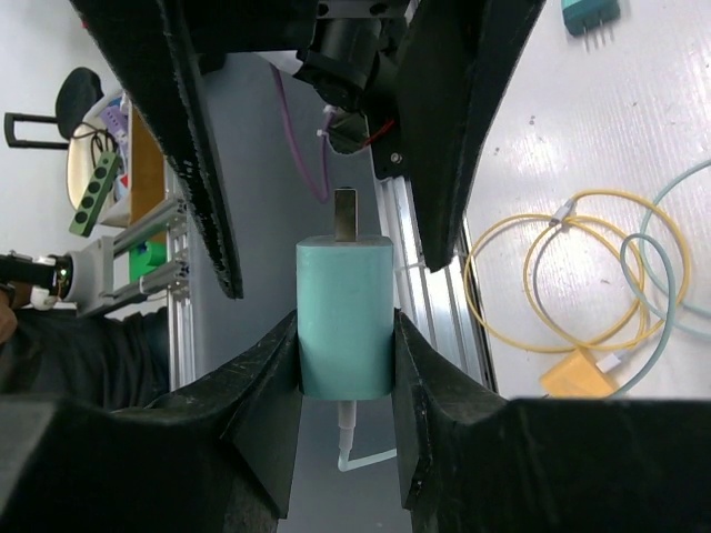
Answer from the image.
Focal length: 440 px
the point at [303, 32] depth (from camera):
135 mm
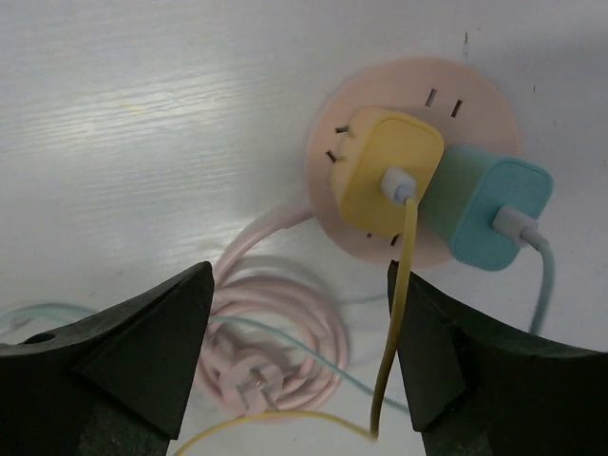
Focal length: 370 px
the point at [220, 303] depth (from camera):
219 mm
